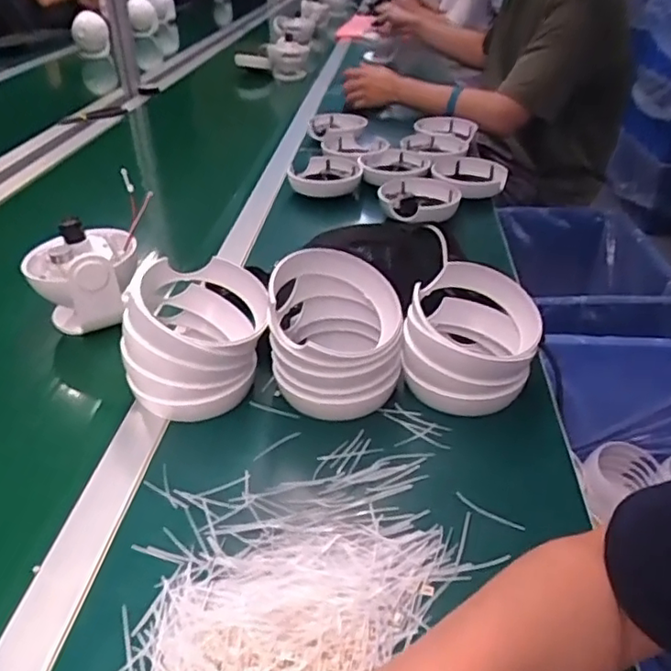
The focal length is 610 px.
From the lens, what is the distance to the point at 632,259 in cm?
135.8

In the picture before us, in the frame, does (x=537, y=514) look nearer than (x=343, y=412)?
Yes

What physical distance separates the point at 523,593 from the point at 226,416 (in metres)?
0.329

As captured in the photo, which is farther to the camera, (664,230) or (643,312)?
(664,230)

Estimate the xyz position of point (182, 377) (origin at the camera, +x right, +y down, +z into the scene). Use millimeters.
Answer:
(-127, 35, 510)

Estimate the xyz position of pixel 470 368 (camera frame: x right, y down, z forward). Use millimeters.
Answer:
(114, 28, 516)

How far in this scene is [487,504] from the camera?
0.460 meters

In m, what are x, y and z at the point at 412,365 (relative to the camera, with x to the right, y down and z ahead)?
(0.070, 0.027, 0.555)

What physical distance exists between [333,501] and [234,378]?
0.141 metres

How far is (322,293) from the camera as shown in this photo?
58.7 centimetres

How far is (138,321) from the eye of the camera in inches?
19.98

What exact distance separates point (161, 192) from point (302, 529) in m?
1.638

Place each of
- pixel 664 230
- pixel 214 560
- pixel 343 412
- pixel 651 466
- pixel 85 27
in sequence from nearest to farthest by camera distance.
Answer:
1. pixel 214 560
2. pixel 343 412
3. pixel 651 466
4. pixel 85 27
5. pixel 664 230

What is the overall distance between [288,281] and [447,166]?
1.846 ft

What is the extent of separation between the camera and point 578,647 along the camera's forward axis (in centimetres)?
28.7

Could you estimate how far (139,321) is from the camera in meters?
0.508

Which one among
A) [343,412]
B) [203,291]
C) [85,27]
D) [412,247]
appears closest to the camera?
[343,412]

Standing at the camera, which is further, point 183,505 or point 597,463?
point 597,463

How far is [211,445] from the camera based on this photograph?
550 millimetres

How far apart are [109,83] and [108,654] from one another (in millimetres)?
2228

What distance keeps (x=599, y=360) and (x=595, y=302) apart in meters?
0.172

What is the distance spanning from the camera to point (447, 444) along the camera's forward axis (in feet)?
1.701

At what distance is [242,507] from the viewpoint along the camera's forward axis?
463 millimetres
